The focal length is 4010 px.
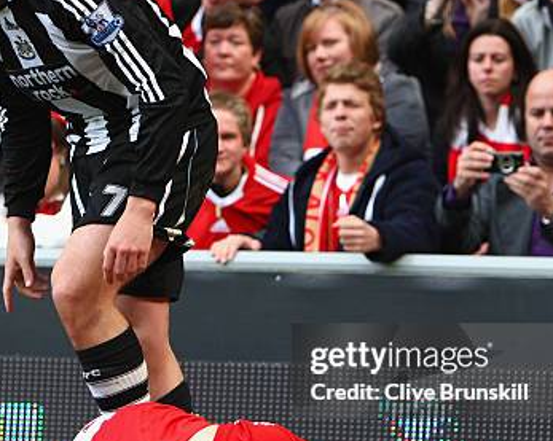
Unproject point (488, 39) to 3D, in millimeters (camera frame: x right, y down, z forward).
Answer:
(936, -802, 17728)

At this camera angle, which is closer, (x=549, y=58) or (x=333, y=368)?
(x=333, y=368)

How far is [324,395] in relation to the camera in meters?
13.9

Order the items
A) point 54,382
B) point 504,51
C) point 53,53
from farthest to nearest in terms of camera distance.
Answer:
point 504,51, point 54,382, point 53,53

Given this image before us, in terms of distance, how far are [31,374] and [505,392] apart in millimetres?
1787

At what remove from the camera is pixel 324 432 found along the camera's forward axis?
45.1ft

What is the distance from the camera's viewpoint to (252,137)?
18113 millimetres

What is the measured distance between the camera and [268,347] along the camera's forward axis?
50.3ft

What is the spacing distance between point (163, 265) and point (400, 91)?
17.6 ft

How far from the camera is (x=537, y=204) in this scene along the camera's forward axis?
50.7 ft

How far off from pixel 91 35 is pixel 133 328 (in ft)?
4.34

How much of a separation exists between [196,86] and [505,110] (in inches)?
217

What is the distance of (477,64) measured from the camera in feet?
58.0

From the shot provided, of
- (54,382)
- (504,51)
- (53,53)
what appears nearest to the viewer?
(53,53)

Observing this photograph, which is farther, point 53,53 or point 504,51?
point 504,51

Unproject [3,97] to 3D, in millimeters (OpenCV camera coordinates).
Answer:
(-867, -391, 12746)

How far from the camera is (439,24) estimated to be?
60.9 feet

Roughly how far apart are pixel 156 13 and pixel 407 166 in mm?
4261

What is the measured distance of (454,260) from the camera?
1500cm

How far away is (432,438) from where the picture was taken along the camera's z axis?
1346cm

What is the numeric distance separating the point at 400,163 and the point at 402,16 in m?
2.91

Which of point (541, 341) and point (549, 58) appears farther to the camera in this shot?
point (549, 58)

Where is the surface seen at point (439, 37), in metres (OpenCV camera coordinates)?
(0.76, -0.85, 18.66)
